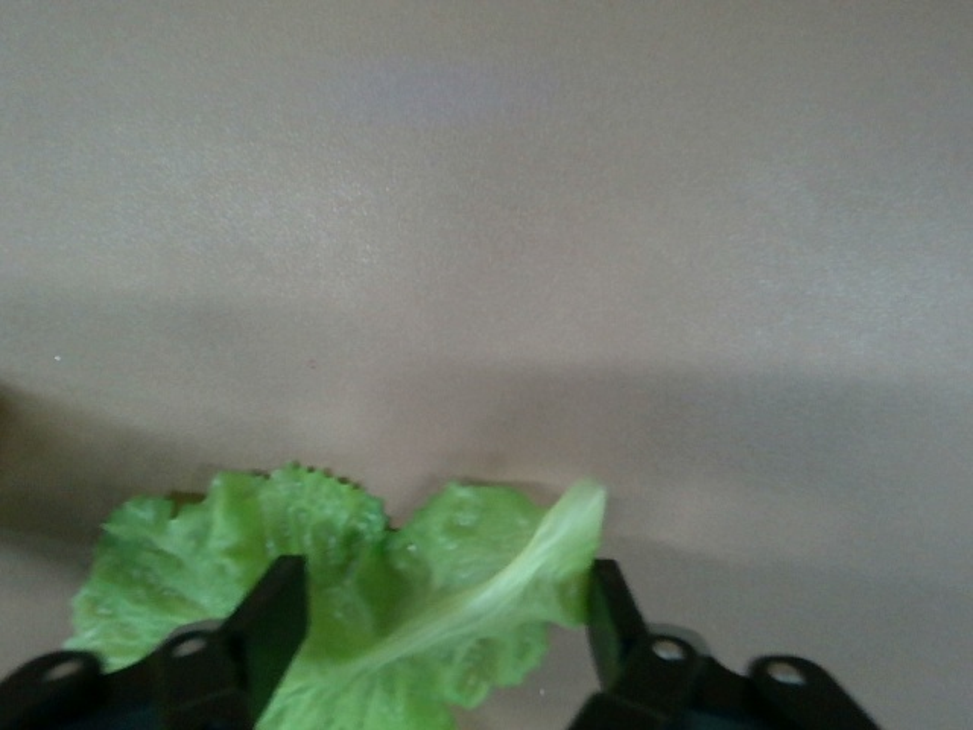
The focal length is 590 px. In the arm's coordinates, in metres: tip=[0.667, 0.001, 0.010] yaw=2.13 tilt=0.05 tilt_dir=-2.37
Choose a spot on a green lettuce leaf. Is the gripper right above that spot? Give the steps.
Green lettuce leaf: at (434, 609)
Spot straight below the gripper: (452, 581)
Error right in the image ≈ -0.004 m
Error up in the image ≈ 0.001 m
Image right, in the arm's axes = (cos(yaw), sin(yaw)) = (cos(2.13), sin(2.13)) = (-0.531, 0.848)
Image up, in the arm's axes = (-sin(yaw), cos(yaw)) = (-0.848, -0.531)
Move = error right × image right + error up × image up = -0.004 × (-0.531, 0.848) + 0.001 × (-0.848, -0.531) = (0.001, -0.004) m
Goal = tip + move = (0.667, 0.001) + (0.001, -0.004) = (0.668, -0.003) m
Length of the move = √(0.001² + (-0.004)²) = 0.004 m
Lined up (within 0.02 m)? 0.004 < 0.02, so yes
